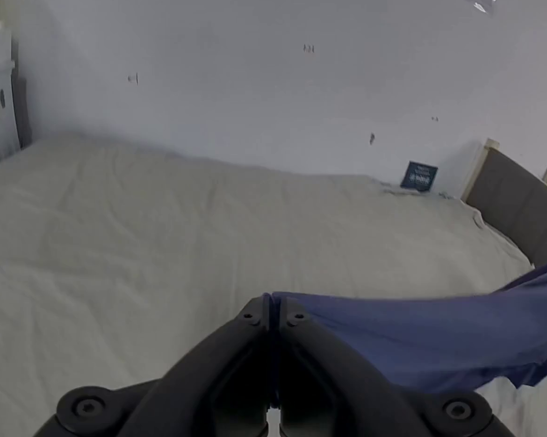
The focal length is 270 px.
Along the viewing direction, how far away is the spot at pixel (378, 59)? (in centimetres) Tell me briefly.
About 81.7 cm from the camera.
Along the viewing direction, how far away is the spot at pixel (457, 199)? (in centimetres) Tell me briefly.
About 108.6 cm from the camera.
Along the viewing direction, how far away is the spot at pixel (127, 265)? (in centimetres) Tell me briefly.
About 49.4 cm from the camera.
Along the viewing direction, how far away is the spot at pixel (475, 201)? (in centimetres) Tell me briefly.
About 100.7 cm from the camera.
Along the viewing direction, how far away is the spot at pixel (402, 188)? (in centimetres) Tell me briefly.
About 108.7 cm from the camera.
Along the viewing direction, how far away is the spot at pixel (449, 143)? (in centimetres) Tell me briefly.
About 102.2 cm from the camera.
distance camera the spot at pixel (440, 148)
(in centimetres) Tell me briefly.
Somewhere near 103.5 cm.
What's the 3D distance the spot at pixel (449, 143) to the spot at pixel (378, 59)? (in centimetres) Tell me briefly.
Just about 53.9 cm.
